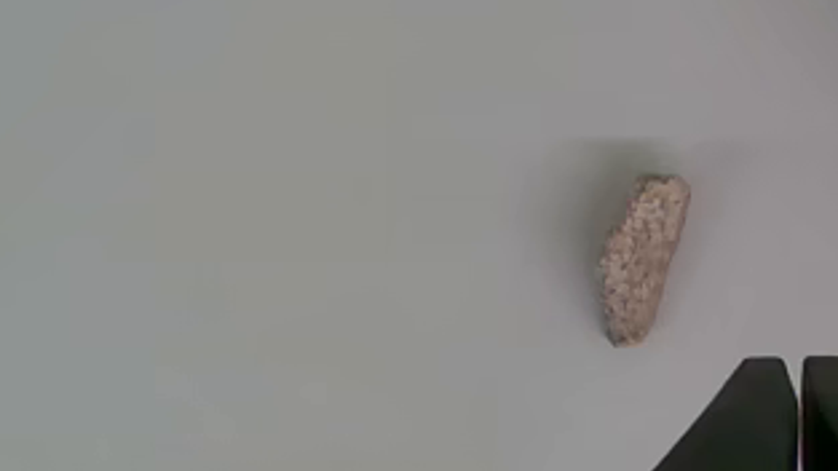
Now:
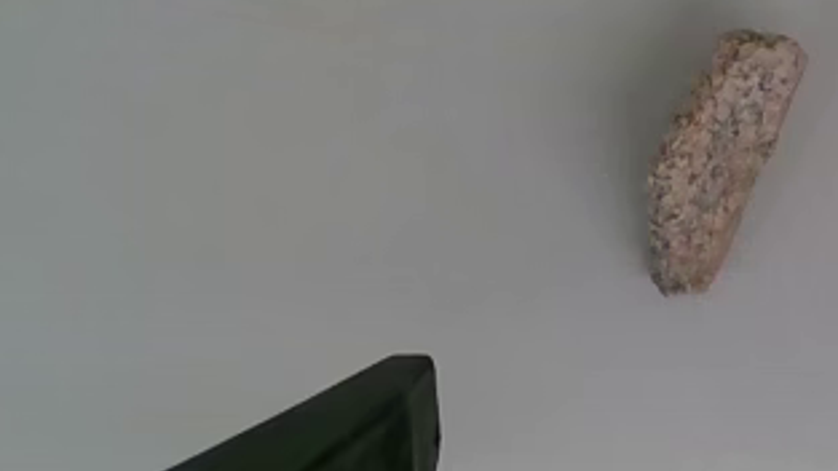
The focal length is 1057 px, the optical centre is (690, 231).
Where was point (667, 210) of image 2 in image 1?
[609, 287]
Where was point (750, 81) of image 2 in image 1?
[654, 204]
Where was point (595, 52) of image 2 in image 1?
[561, 194]
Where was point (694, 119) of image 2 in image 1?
[621, 229]
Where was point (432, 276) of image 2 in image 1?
[464, 346]
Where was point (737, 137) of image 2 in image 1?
[650, 239]
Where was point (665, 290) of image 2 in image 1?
[614, 342]
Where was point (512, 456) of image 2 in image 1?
[523, 462]
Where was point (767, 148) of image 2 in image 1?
[672, 245]
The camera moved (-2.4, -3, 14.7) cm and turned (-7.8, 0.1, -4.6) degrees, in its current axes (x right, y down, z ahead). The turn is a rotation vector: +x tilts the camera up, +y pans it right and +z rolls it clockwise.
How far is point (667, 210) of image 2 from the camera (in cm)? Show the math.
Match in image 1: (609, 287)
Lens distortion: small
With the camera's turn undone = (609, 287) rotated by (7.8, -0.1, 4.6) degrees = (608, 136)
Disparity in y = 136 - 210 = -74 px
Pixels from centre = 136 - 231 = -95 px
Depth = (focal length * move down - pixels from centre * move ahead) / disparity = (1057 * (-3) - (-95) * 14.7) / (-74) = (-3171 - (-1396.5)) / (-74) = -1774.5 / (-74) = 24.0 cm
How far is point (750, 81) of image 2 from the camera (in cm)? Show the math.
Match in image 1: (654, 204)
Lens distortion: small
With the camera's turn undone = (654, 204) rotated by (7.8, -0.1, 4.6) degrees = (660, 56)
Disparity in x = 660 - 750 = -90 px
Pixels from centre = 660 - 690 = -30 px
Depth = (focal length * move right - pixels from centre * move ahead) / disparity = (1057 * (-2.4) - (-30) * 14.7) / (-90) = (-2536.8 - (-441)) / (-90) = -2095.8 / (-90) = 23.3 cm
